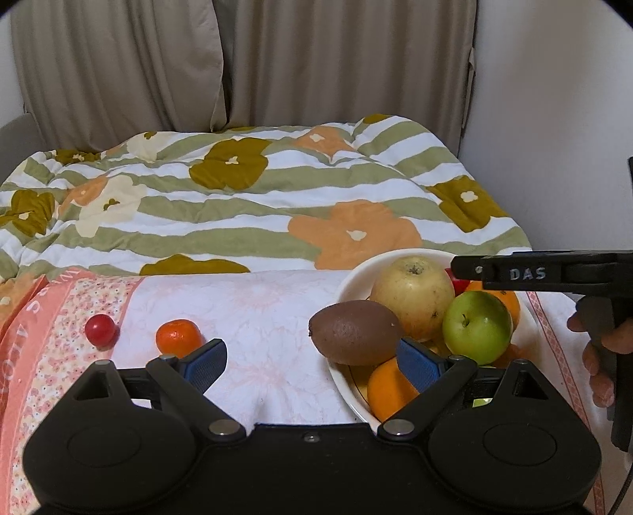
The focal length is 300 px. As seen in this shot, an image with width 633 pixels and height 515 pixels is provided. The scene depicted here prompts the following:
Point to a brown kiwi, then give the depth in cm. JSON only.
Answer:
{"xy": [354, 331], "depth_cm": 18.2}

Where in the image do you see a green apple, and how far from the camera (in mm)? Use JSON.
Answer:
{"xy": [477, 327], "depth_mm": 170}

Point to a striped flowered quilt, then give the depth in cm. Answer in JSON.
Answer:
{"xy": [253, 198], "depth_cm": 71.9}

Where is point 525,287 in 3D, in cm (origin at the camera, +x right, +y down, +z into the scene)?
(12.3, 0.7, 13.7)

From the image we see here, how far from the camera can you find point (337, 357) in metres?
0.183

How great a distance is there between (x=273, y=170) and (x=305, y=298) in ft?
1.833

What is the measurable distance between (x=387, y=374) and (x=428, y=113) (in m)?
1.314

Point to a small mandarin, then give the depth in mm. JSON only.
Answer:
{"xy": [178, 337], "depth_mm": 214}

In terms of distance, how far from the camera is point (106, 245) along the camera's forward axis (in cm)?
61.3

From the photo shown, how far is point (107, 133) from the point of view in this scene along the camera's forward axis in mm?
1054

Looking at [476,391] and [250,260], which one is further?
[250,260]

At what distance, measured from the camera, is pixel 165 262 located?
0.579 meters

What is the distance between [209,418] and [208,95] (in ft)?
3.709

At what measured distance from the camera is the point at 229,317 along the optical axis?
26.3cm

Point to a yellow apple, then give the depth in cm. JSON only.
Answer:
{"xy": [414, 295], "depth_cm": 20.5}

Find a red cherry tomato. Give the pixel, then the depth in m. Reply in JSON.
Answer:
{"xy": [100, 330], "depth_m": 0.222}

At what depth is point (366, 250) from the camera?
581 mm

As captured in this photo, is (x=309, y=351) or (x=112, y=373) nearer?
(x=112, y=373)

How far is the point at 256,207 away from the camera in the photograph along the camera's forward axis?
0.686m

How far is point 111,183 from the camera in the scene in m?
0.763

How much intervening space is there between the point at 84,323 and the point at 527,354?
17.35 inches

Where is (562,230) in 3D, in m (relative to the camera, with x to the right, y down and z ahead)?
(0.747, -0.133, 0.629)

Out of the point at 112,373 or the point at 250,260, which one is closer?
the point at 112,373
